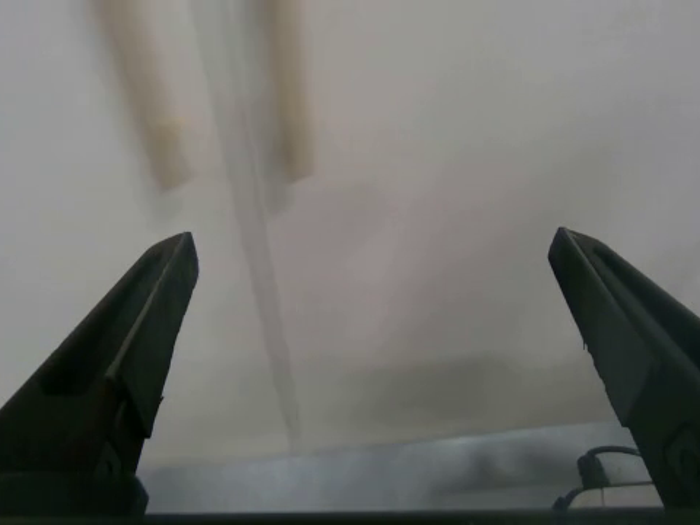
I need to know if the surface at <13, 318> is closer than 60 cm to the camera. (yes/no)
Yes.

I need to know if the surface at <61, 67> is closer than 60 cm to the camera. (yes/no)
Yes.

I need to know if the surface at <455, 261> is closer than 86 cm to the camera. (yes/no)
Yes.

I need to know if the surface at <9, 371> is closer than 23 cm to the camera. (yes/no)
No.

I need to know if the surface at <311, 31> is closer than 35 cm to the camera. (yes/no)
Yes.

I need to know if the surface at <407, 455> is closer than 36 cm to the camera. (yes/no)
No.

